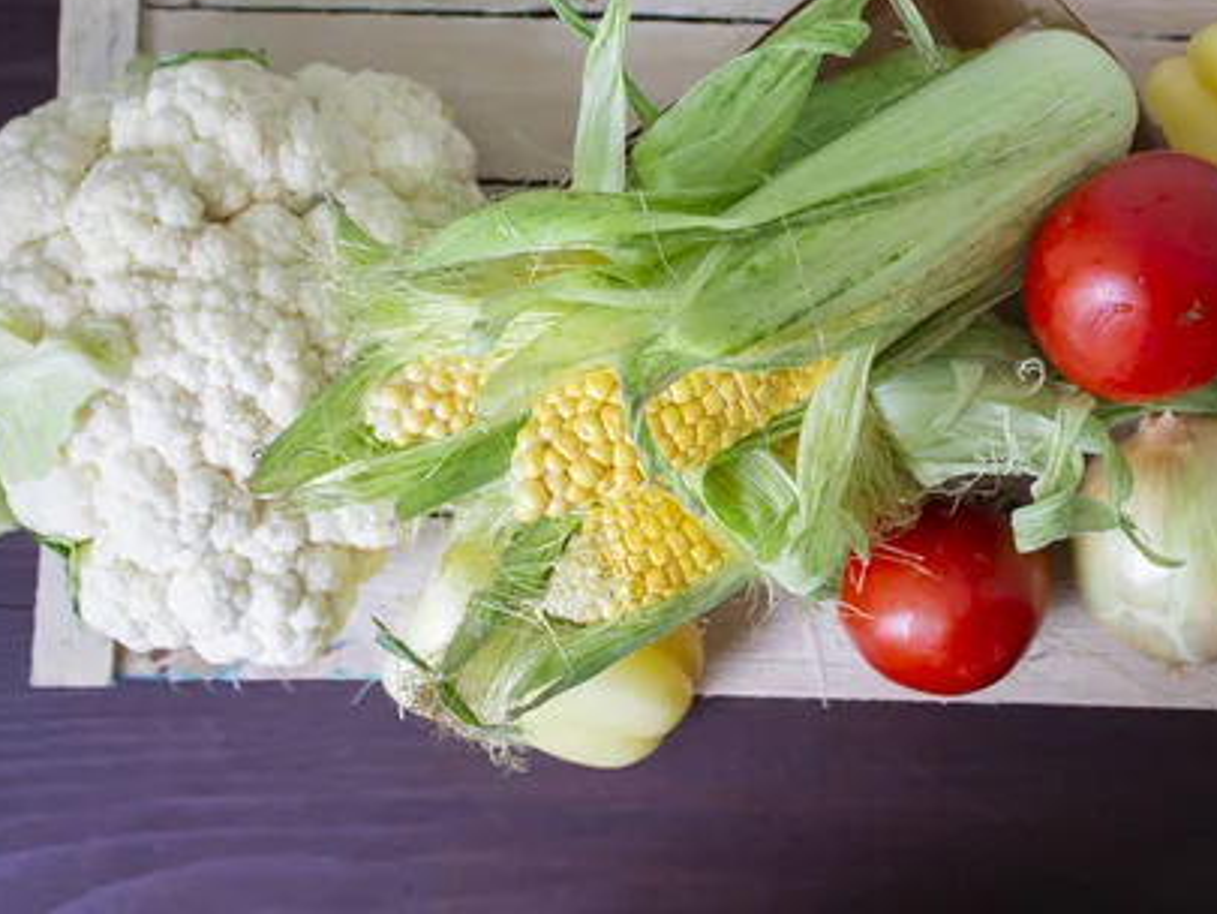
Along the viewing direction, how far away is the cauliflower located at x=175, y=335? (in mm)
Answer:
617
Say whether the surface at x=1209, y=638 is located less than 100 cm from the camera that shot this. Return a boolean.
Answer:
True
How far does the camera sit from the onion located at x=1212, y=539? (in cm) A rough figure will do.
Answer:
64
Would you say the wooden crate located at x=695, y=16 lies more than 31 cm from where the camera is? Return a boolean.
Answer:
True
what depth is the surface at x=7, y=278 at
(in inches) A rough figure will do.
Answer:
24
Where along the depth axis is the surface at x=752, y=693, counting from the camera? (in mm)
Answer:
712
